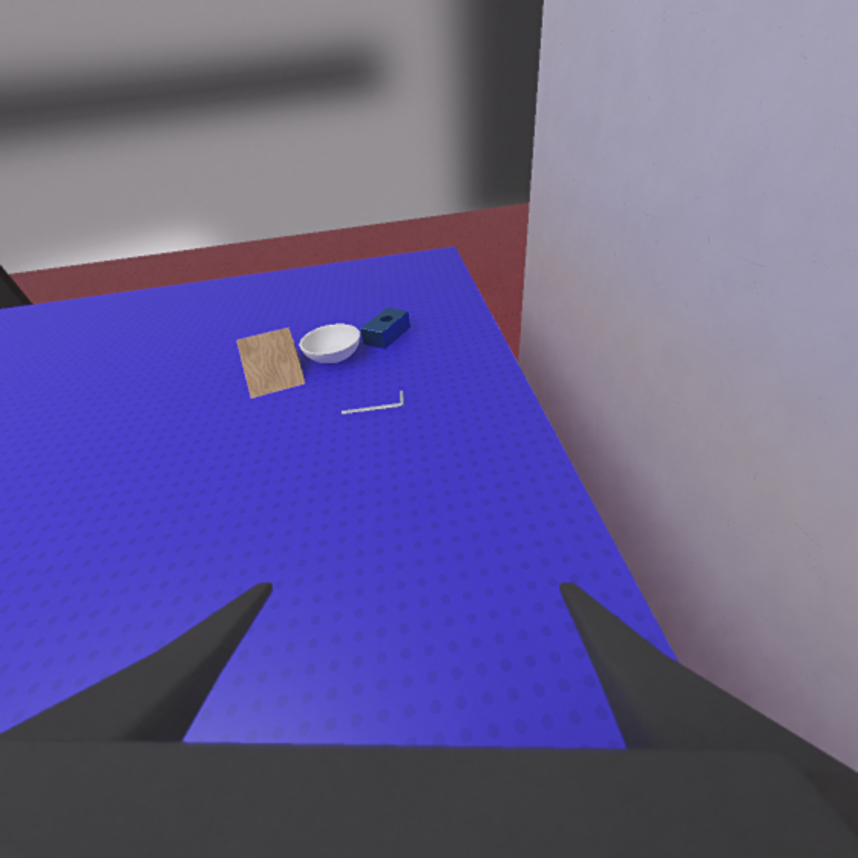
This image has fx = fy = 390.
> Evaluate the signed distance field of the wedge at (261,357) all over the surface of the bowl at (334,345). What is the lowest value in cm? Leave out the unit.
0.7
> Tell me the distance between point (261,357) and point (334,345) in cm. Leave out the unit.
10.9
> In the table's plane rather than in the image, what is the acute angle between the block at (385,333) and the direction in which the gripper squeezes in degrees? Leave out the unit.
62
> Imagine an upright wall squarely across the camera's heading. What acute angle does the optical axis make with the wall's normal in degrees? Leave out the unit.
42
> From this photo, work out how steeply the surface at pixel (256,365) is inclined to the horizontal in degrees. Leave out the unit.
31
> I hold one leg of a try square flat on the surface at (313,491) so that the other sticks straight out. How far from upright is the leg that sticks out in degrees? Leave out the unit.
0
